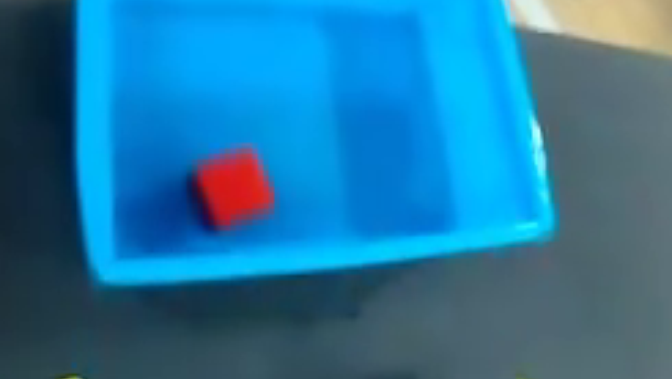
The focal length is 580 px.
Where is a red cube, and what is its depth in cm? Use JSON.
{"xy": [234, 185], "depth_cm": 26.5}
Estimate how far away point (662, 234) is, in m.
0.436
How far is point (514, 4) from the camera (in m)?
1.505
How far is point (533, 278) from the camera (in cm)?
36.2
